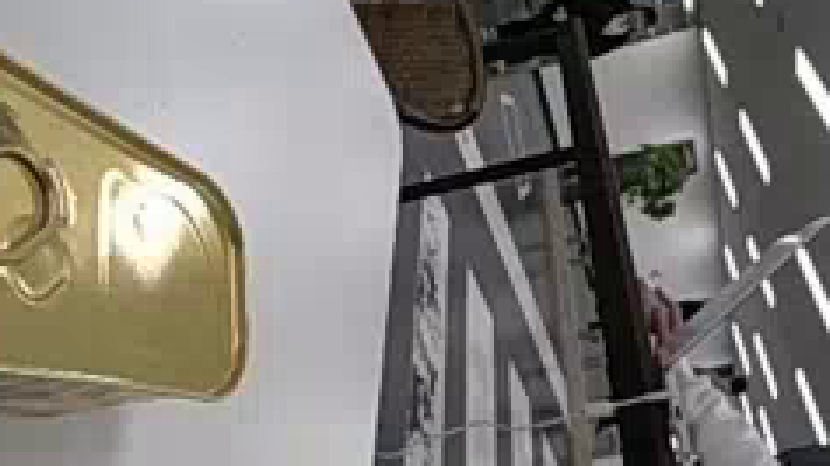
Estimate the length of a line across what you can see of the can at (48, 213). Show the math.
True span ≈ 5.5 cm
Opposite edges: (41, 380), (55, 86)
Span in pixels = √((55 − 41)² + (380 − 86)²) = 294 px
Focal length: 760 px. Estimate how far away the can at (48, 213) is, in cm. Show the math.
Depth = focal length × true span / span in pixels = 760 × 5.5 / 294 = 14.2 cm
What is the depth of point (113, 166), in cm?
15.7
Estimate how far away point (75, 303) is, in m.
0.137
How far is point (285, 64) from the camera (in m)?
0.386
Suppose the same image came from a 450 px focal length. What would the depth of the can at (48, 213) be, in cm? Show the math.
Depth = focal length × true span / span in pixels = 450 × 5.5 / 294 = 8.4 cm
